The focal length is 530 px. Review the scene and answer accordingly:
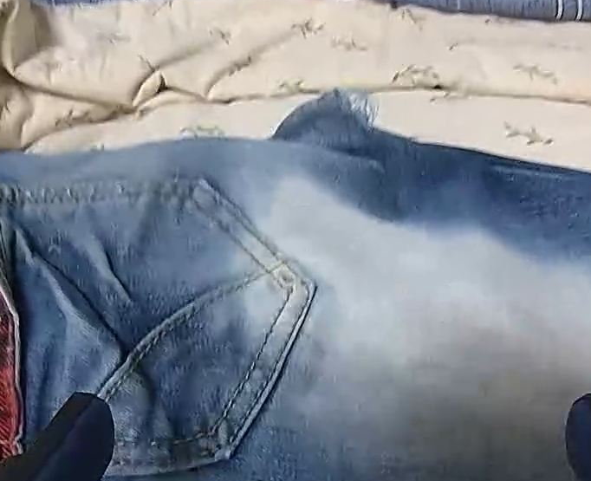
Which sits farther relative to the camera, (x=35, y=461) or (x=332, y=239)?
(x=332, y=239)

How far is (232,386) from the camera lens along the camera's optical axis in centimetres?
15.5

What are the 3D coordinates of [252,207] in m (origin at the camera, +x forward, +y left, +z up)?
(0.184, 0.015, 0.011)

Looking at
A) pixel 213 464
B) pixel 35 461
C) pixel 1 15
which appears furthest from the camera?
pixel 1 15

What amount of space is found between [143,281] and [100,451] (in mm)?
75

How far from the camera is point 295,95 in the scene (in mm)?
300

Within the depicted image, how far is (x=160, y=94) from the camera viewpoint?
1.038 ft

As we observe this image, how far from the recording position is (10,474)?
0.249 feet

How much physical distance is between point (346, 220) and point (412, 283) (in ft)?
0.103

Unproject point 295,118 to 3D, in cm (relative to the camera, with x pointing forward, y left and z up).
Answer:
(20.4, 0.0, 4.8)

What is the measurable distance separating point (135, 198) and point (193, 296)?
0.047m

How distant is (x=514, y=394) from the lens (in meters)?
0.147

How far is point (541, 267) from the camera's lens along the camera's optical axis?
0.173 m

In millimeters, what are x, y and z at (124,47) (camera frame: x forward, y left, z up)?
(324, 115, 128)

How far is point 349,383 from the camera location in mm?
154

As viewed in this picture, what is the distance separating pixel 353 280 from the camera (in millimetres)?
170

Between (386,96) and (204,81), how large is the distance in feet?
0.371

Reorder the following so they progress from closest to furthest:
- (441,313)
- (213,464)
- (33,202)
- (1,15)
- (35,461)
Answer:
(35,461)
(213,464)
(441,313)
(33,202)
(1,15)

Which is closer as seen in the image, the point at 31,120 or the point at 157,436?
the point at 157,436

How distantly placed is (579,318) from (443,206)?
0.066 meters

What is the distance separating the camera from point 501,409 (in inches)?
5.69

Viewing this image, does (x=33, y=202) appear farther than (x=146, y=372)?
Yes
